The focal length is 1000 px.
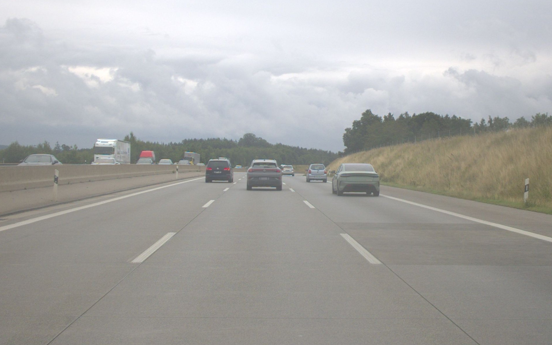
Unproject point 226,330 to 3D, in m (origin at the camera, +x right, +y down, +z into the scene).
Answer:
(-0.44, 1.40, 8.88)

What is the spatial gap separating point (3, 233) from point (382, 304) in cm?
1127

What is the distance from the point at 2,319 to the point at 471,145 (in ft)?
239

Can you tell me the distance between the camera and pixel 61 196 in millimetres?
35650

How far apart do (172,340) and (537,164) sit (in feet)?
147

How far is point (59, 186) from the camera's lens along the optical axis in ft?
134

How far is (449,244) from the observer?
1809 centimetres

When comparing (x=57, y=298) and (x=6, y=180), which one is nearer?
(x=57, y=298)

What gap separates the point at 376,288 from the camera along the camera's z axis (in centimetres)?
1188

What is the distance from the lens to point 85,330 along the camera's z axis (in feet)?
29.0

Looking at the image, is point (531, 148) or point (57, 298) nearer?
point (57, 298)

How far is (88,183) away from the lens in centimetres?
4672

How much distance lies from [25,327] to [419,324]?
3595 millimetres

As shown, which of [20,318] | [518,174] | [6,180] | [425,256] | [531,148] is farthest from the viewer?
[531,148]

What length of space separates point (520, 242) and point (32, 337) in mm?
12485

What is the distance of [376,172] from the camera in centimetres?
4235

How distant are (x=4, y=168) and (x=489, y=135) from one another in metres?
46.7

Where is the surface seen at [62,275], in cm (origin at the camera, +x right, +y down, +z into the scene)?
(-275, 132, 1281)

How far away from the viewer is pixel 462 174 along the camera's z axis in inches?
2649

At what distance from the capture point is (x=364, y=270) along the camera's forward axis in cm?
1390

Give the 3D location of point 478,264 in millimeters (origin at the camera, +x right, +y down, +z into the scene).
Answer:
(2965, 1340, 14618)

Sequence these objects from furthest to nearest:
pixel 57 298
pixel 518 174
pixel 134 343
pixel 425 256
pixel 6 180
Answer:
pixel 518 174
pixel 6 180
pixel 425 256
pixel 57 298
pixel 134 343

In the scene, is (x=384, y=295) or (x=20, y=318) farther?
(x=384, y=295)
